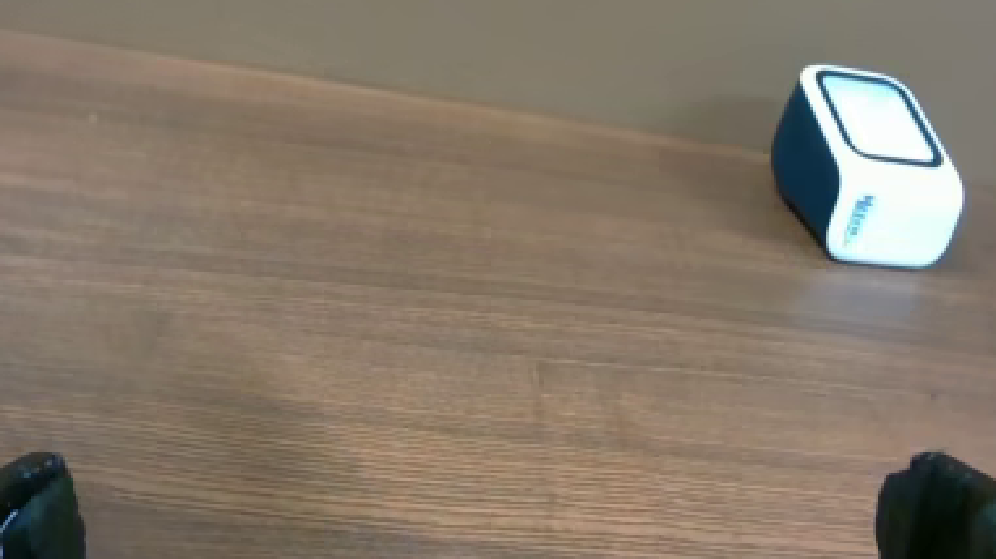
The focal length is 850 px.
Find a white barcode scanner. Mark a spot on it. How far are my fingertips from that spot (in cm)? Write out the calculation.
Where the fingertips would meet: at (484, 500), depth ≈ 9.5 cm
White barcode scanner: at (861, 160), depth ≈ 51.8 cm
Ahead = object depth − fingertip depth = 51.8 − 9.5 = 42.3 cm
Right of the fingertips ≈ 22.7 cm
Down from the fingertips ≈ -5.8 cm
Straight-line distance = √(ahead² + right² + down²) = √(42.3² + 22.7² + (-5.8)²) = 48.4 cm
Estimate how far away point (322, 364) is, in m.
0.365
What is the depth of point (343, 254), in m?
0.439
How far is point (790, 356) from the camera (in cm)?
43.7
